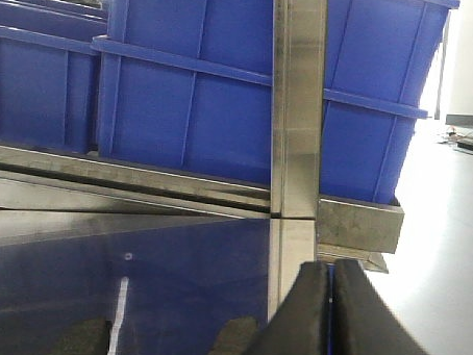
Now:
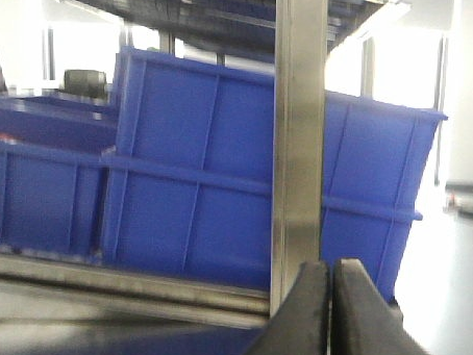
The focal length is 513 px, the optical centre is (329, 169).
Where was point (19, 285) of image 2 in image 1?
[13, 172]
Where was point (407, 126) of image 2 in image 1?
[416, 12]
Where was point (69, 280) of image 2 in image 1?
[65, 170]
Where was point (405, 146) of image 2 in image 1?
[413, 35]
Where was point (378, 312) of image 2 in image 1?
on the gripper
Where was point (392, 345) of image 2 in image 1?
on the gripper
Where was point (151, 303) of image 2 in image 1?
[150, 193]
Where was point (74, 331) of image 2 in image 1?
[75, 220]
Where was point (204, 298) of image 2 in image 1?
[204, 192]
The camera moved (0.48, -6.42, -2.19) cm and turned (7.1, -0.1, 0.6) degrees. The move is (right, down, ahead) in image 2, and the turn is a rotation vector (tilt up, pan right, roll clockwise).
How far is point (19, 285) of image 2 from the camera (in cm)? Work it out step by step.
Same point in image 1: (13, 172)
Lens distortion: small
Without the rotation = (13, 172) rotated by (-7.1, 0.1, -0.6) degrees = (12, 239)
Shift in y = 239 - 285 = -46 px
Pixels from centre = 239 - 169 = 70 px
Depth = (focal length * move down - pixels from centre * move ahead) / shift = (513 * (-6.42) - 70 * (-2.19)) / (-46) = (-3293.46 - (-153.3)) / (-46) = -3140.16 / (-46) = 68.3 cm
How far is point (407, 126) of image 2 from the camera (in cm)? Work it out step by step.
Same point in image 1: (416, 12)
Lens distortion: small
Without the rotation = (416, 12) rotated by (-7.1, 0.1, -0.6) degrees = (413, 78)
Shift in y = 78 - 126 = -48 px
Pixels from centre = 78 - 169 = -91 px
Depth = (focal length * move down - pixels from centre * move ahead) / shift = (513 * (-6.42) - (-91) * (-2.19)) / (-48) = (-3293.46 - 199.29) / (-48) = -3492.75 / (-48) = 72.8 cm
